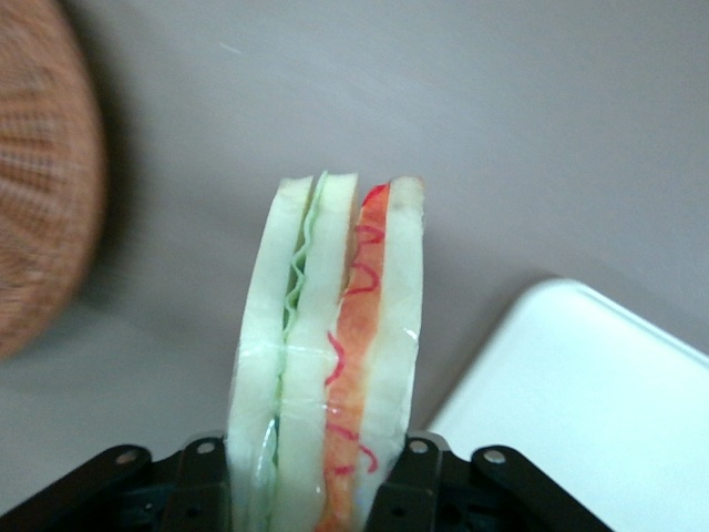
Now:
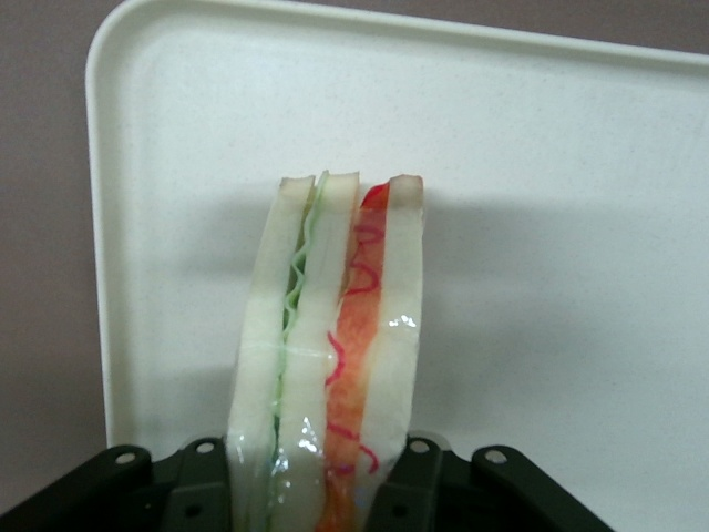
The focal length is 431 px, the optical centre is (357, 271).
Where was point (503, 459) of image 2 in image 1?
on the gripper
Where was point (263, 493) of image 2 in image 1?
moved
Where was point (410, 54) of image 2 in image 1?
[667, 348]
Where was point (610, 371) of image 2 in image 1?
out of view
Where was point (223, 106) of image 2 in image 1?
[567, 333]
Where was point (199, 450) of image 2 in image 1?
on the gripper
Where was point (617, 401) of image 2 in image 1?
out of view
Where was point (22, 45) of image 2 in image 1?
[491, 266]
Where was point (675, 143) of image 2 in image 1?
out of view
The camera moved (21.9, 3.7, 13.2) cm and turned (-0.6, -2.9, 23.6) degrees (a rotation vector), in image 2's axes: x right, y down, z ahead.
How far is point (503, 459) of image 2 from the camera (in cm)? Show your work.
Match in image 1: it moves with the camera, so can't triangulate
Depth: about 10.7 cm
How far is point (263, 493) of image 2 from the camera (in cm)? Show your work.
Match in image 1: it moved, so can't triangulate
Depth: about 10.4 cm
